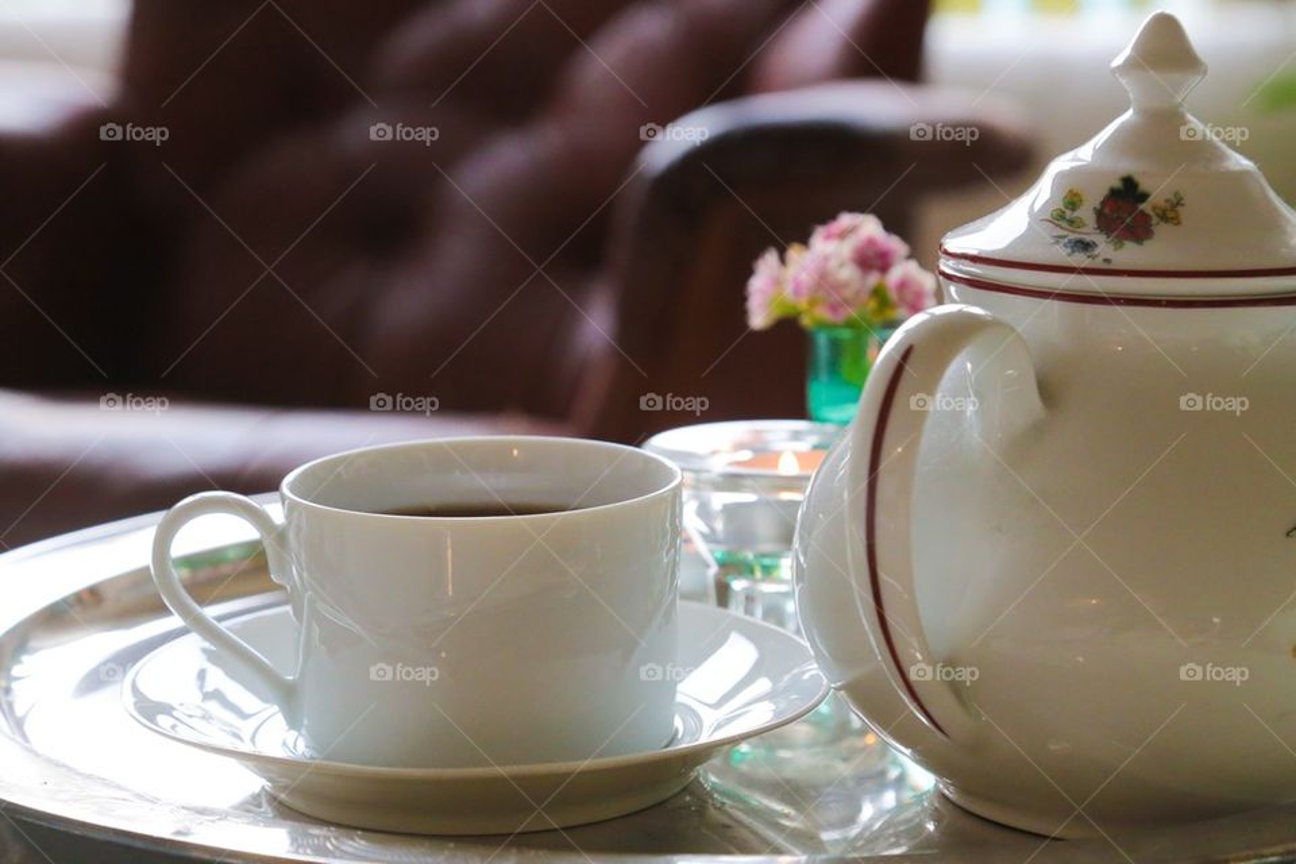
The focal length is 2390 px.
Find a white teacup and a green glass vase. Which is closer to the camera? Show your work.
White teacup: pixel (465, 600), depth: about 47.1 cm
Green glass vase: pixel (840, 369), depth: about 79.5 cm
Comparison: 47.1 < 79.5
Closer to the camera: white teacup
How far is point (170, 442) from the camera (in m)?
1.100
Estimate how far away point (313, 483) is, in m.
0.508
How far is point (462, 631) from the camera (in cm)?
47.2
